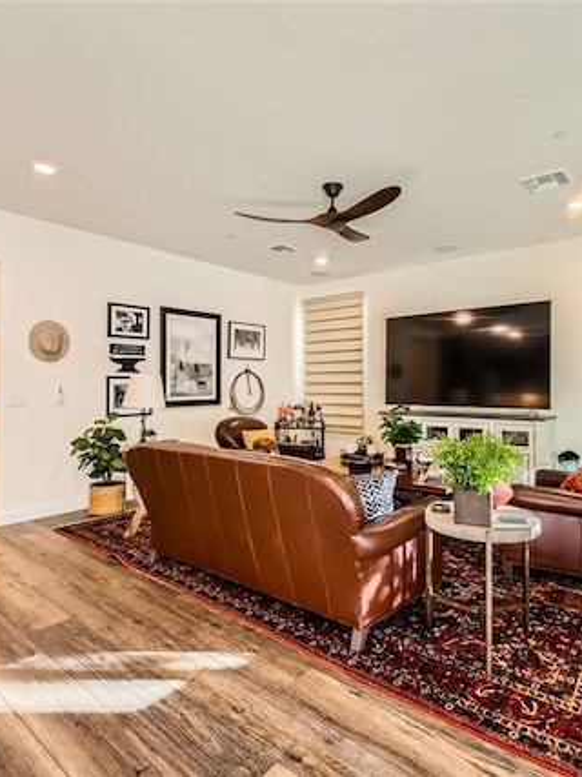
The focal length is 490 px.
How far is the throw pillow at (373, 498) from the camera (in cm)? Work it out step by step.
Edge pixels: (373, 472), (373, 521)
Physical size ≈ 24.1 cm
Size in the image = 521 − 472 = 49 px
Distance from the camera = focal length × physical size / size in the image = 490 × 24.1 / 49 = 241.0 cm
